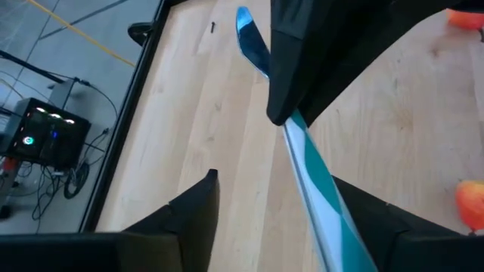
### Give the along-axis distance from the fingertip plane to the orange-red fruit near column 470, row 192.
5.7 cm in the pointing direction.

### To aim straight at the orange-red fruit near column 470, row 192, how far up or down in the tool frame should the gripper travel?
Shift 4.2 cm down to line up.

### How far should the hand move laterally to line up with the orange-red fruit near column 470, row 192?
I'd say 15.5 cm right.

